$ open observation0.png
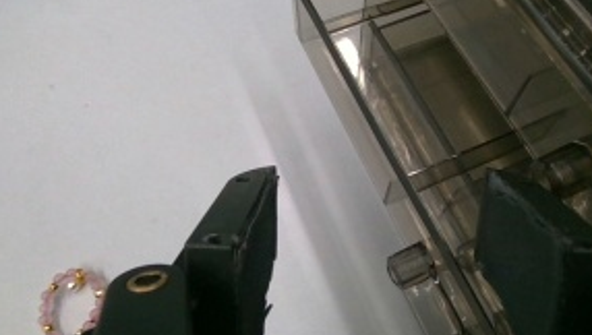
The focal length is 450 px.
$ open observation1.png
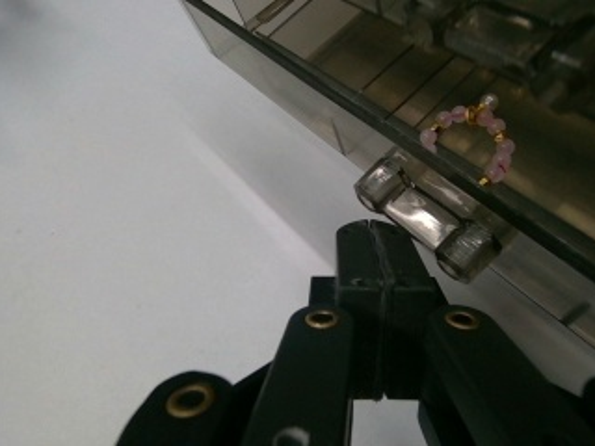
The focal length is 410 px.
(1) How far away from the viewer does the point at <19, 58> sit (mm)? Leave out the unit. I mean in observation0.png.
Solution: 238
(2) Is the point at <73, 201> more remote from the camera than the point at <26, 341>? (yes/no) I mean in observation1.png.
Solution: Yes
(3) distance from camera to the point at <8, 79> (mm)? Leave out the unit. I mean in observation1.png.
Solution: 287
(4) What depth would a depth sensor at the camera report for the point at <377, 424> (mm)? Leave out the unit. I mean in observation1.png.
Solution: 121
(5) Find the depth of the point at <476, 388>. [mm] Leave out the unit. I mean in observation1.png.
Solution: 50
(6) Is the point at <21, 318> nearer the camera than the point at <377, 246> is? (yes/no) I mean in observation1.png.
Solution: No
